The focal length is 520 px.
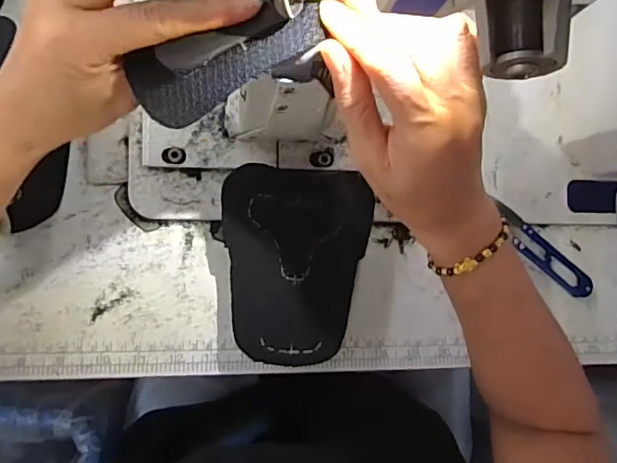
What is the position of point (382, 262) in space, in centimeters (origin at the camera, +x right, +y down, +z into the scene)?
(5.9, 2.5, 41.5)

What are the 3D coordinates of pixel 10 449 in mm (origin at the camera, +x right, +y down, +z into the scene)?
(-351, 257, 633)

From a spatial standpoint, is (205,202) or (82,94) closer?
(82,94)

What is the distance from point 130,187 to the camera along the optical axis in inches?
15.70

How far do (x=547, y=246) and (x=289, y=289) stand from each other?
8.67 inches

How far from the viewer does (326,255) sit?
37.1cm

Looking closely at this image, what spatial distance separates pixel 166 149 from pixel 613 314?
38.2 centimetres

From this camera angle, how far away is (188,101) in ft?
0.80

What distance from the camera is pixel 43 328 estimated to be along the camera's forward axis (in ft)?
1.25

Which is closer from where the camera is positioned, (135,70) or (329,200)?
(135,70)

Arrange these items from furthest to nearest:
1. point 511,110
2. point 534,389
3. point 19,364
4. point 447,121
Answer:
1. point 511,110
2. point 19,364
3. point 534,389
4. point 447,121

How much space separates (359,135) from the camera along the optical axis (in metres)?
0.25

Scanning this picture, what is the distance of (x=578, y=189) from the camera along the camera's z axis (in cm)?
43.2

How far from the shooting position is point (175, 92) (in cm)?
24.3

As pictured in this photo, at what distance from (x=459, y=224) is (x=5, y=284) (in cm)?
31.9

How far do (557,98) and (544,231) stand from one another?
113mm

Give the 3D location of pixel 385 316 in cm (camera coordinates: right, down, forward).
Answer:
(6.1, 6.7, 41.1)

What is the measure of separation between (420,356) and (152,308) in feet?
0.68

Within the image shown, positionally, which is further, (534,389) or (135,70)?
(534,389)

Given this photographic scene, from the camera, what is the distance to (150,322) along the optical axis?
391 millimetres

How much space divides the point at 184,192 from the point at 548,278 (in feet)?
0.98

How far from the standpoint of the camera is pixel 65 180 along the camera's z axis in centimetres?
39.9

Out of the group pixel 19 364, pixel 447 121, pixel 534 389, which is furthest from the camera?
pixel 19 364
